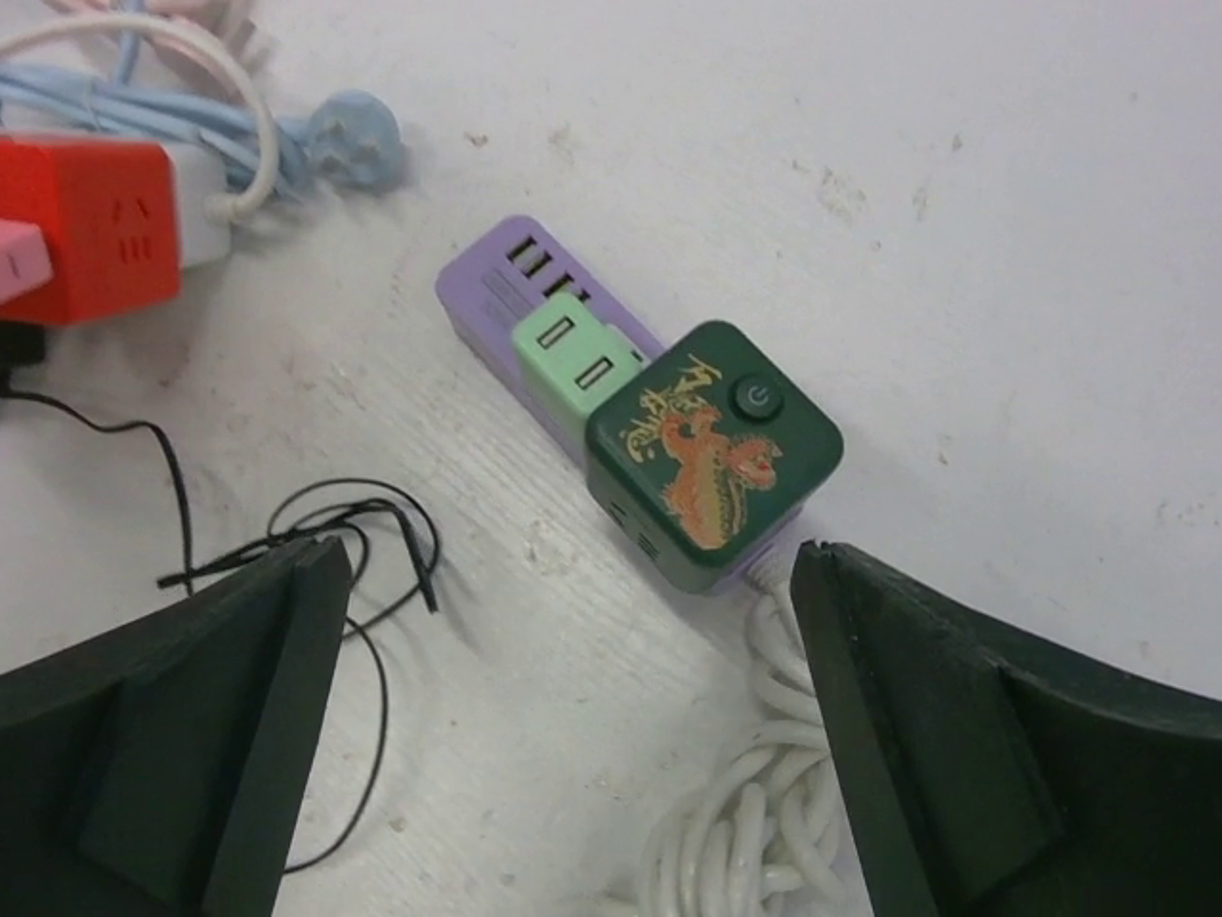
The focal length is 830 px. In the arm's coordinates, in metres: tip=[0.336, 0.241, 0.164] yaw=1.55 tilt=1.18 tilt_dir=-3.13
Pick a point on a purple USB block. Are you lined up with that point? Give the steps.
Purple USB block: pixel (516, 266)
Going straight down, the gripper lands at: (614, 640)
Error right in the picture ≈ -0.034 m
Error up in the picture ≈ 0.136 m
Picture right, in the arm's axes = (cos(yaw), sin(yaw)) = (cos(1.55), sin(1.55)) = (0.021, 1.000)
Picture up, in the arm's axes = (-sin(yaw), cos(yaw)) = (-1.000, 0.021)
Move = error right × picture right + error up × picture up = -0.034 × (0.021, 1.000) + 0.136 × (-1.000, 0.021) = (-0.137, -0.031) m
New position = tip + move = (0.336, 0.241) + (-0.137, -0.031) = (0.199, 0.210) m
Length of the move = √((-0.137)² + (-0.031)²) = 0.140 m
Lined up (within 0.02 m)? 0.140 ≥ 0.02, so no
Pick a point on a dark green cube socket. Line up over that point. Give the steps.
Dark green cube socket: pixel (713, 444)
Going straight down, the gripper lands at: (614, 640)
Error right in the picture ≈ 0.032 m
Error up in the picture ≈ 0.044 m
Picture right, in the arm's axes = (cos(yaw), sin(yaw)) = (cos(1.55), sin(1.55)) = (0.021, 1.000)
Picture up, in the arm's axes = (-sin(yaw), cos(yaw)) = (-1.000, 0.021)
Move = error right × picture right + error up × picture up = 0.032 × (0.021, 1.000) + 0.044 × (-1.000, 0.021) = (-0.043, 0.033) m
New position = tip + move = (0.336, 0.241) + (-0.043, 0.033) = (0.293, 0.274) m
Length of the move = √((-0.043)² + 0.033²) = 0.054 m
Lined up before the move (within 0.02 m)? 0.054 ≥ 0.02, so no
